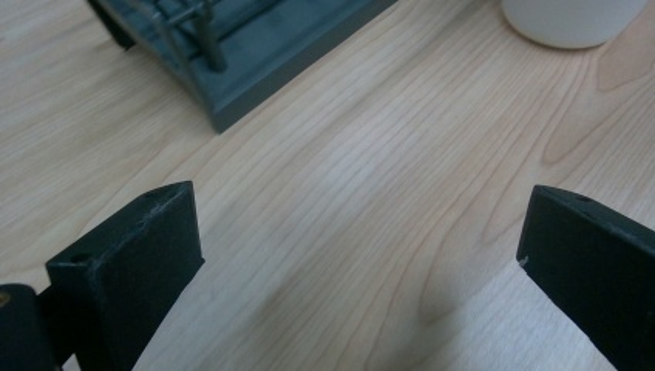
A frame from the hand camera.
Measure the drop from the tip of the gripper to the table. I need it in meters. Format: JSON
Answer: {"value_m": 0.024}
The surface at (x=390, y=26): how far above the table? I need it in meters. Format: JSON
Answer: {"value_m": 0.000}
